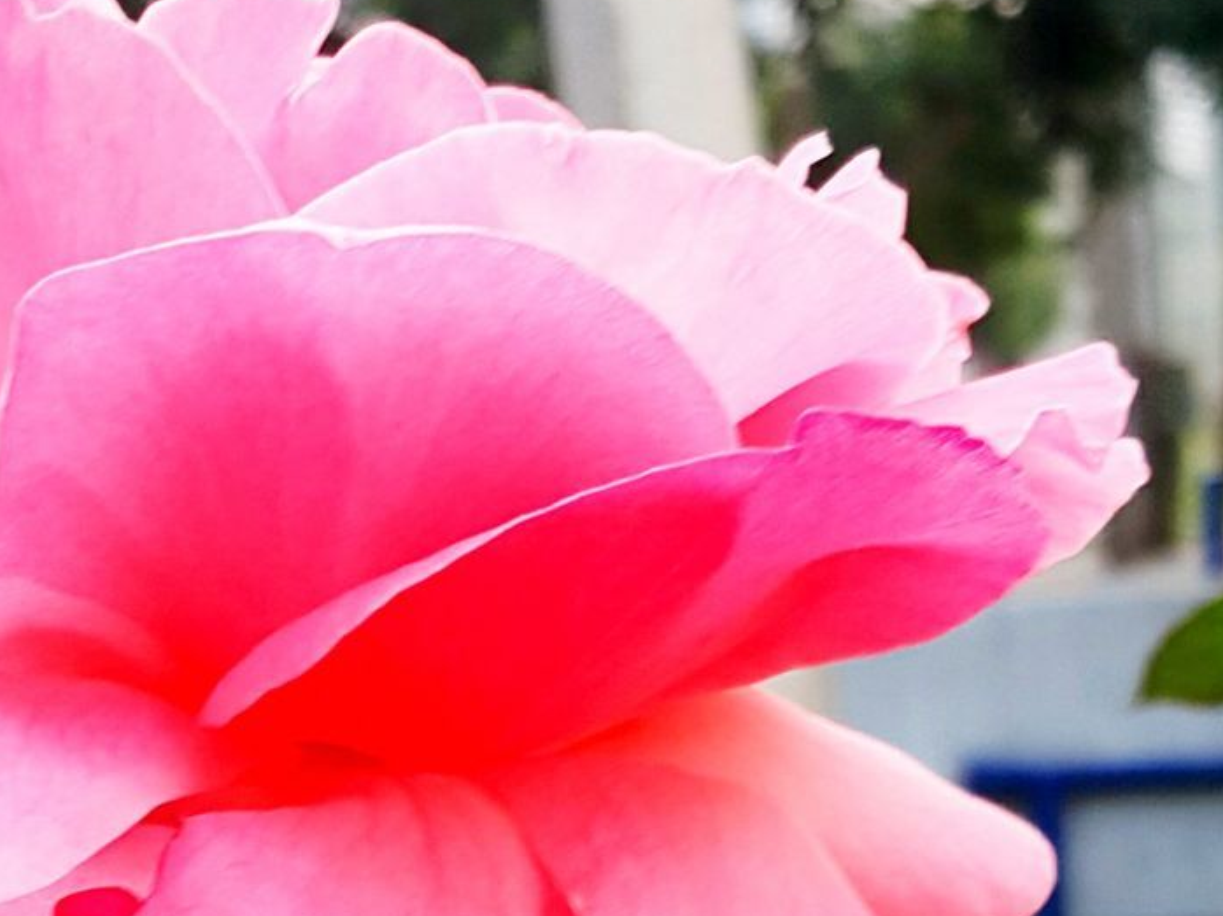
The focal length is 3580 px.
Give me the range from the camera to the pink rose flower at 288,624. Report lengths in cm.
Its depth is about 23.7 centimeters.
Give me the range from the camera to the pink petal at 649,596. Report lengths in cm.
Its depth is about 22.8 centimeters.
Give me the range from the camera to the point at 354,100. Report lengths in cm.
Its depth is about 24.8 centimeters.
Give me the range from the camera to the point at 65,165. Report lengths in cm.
Its depth is about 23.6 centimeters.
